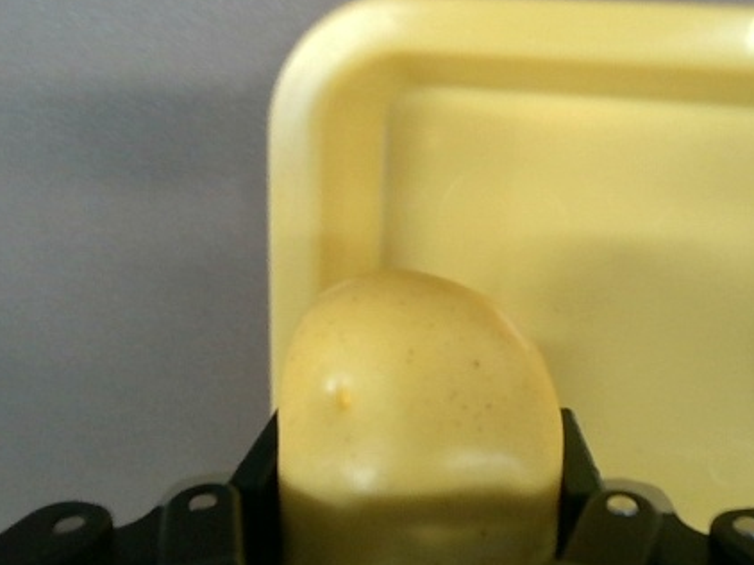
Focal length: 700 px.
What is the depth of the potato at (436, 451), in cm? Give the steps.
Physical size ≈ 5.3 cm
Endpoints: (279, 450), (561, 453)
Size in the image = √((561 − 279)² + (453 − 450)²) = 282 px
Depth = focal length × physical size ÷ size in the image = 700 × 5.3 ÷ 282 = 13.2 cm
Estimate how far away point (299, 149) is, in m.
0.198
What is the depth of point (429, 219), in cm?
21.5
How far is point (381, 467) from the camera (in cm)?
11.9
